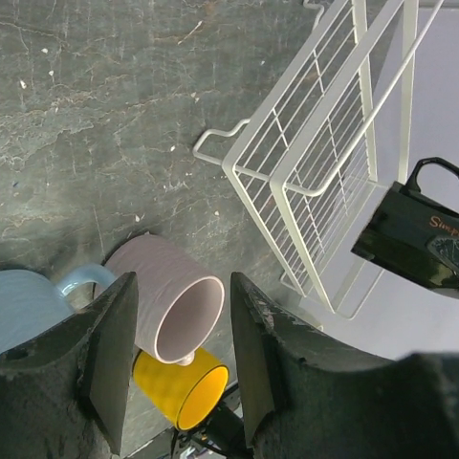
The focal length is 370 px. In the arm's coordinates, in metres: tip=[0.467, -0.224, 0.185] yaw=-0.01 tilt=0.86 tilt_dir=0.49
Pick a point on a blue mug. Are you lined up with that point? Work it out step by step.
Blue mug: pixel (5, 308)
Spot straight below the gripper: (4, 172)
Error right in the picture ≈ -0.034 m
Error up in the picture ≈ -0.073 m
Picture right, in the arm's axes = (cos(yaw), sin(yaw)) = (cos(-0.01), sin(-0.01)) = (1.000, -0.010)
Picture up, in the arm's axes = (-sin(yaw), cos(yaw)) = (0.010, 1.000)
Move = error right · picture right + error up · picture up = -0.034 · (1.000, -0.010) + (-0.073) · (0.010, 1.000) = (-0.035, -0.073) m
Goal = tip + move = (0.467, -0.224) + (-0.035, -0.073) = (0.432, -0.297) m
Length of the move = √((-0.035)² + (-0.073)²) = 0.081 m
Lined up (within 0.02 m)? 0.081 ≥ 0.02, so no
